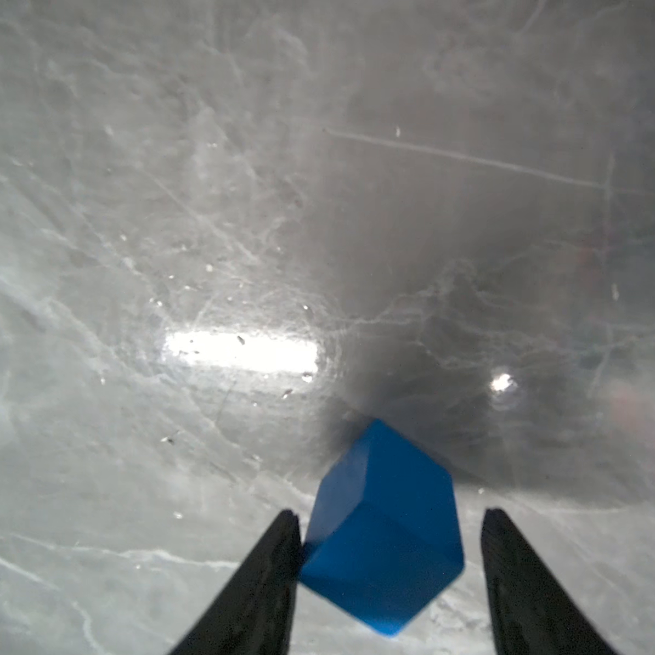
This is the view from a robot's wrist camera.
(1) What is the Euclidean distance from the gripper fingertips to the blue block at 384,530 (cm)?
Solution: 1.6 cm.
